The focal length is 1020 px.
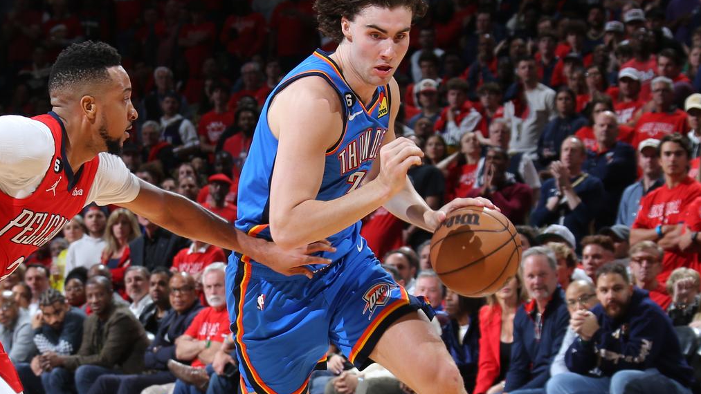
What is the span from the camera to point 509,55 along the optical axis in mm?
12641

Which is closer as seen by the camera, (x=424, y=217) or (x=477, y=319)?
(x=424, y=217)

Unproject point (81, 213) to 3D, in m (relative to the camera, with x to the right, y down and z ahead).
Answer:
(-3.30, 0.20, 12.45)

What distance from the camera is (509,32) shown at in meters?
13.3

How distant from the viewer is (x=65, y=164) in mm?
3711

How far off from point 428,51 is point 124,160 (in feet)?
13.3

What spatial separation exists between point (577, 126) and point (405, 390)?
431 centimetres

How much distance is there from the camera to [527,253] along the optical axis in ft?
22.5

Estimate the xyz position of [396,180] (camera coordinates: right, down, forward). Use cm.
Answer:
(15, -6, 335)

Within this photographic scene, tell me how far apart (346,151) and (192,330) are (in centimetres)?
497

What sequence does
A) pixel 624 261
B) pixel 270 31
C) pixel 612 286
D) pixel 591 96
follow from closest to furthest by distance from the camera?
pixel 612 286
pixel 624 261
pixel 591 96
pixel 270 31

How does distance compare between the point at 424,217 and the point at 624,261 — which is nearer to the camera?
the point at 424,217

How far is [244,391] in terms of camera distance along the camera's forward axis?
13.6 ft

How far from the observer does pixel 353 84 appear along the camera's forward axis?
381 centimetres

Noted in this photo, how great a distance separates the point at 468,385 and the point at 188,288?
268cm

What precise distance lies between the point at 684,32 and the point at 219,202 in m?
5.80

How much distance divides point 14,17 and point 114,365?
9.94 metres

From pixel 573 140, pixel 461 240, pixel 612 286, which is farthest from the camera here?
pixel 573 140

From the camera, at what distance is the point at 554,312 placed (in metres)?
6.78

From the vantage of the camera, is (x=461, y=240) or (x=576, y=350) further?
(x=576, y=350)

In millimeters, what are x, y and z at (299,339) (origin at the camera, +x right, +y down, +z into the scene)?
(-197, 549, 3912)

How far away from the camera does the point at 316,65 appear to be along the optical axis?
12.5 feet

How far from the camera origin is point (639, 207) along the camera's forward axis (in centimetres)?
851
